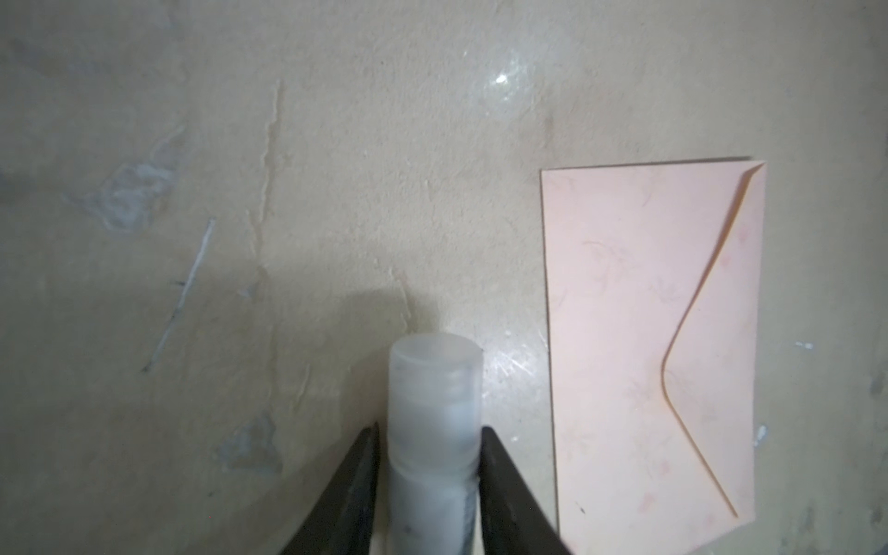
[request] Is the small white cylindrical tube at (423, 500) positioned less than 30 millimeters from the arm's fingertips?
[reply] yes
